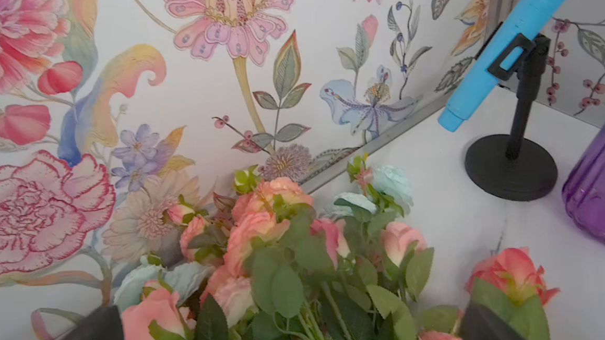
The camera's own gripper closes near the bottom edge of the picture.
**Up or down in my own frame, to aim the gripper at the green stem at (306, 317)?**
Down

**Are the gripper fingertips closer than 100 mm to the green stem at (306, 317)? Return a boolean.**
False

